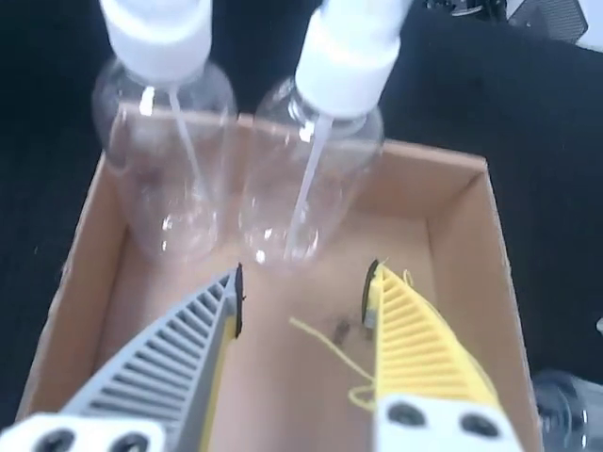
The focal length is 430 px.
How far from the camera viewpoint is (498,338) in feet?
0.558

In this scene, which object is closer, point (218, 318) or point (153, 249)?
point (218, 318)

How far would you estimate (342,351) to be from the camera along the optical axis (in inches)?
7.61

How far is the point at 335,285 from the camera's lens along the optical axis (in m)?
0.208

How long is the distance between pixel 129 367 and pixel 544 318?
0.683 feet

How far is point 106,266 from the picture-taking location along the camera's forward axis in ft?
0.574

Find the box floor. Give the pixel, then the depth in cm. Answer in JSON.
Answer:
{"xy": [411, 247], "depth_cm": 22.5}

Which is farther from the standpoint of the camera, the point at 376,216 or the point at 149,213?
the point at 376,216

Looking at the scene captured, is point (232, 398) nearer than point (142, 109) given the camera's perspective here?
No

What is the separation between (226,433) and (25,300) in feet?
0.331

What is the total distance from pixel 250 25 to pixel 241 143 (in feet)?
0.459

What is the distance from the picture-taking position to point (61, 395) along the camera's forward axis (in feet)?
0.471

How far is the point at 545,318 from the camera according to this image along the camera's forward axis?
8.62 inches

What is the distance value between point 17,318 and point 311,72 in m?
0.159

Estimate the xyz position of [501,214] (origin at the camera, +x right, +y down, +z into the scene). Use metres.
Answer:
(0.121, -0.004, 0.246)

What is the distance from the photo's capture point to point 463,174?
0.199 meters

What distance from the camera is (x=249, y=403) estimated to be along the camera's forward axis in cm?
17.6

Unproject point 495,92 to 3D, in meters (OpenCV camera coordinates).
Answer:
(0.139, -0.087, 0.292)
